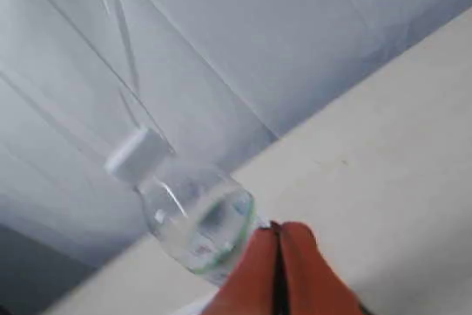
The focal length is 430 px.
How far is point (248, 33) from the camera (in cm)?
67.3
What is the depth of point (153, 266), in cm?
67.3
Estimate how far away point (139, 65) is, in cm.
68.5
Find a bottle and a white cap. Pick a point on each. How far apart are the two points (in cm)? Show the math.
Bottle: at (202, 217), depth ≈ 28.8 cm
White cap: at (134, 160), depth ≈ 27.1 cm
Offset in the image plane ≈ 5.6 cm
Depth offset = 28.8 - 27.1 = 1.7 cm
Distance = √(offset in the image plane² + depth offset²) = √(5.6² + 1.7²) = 5.9 cm
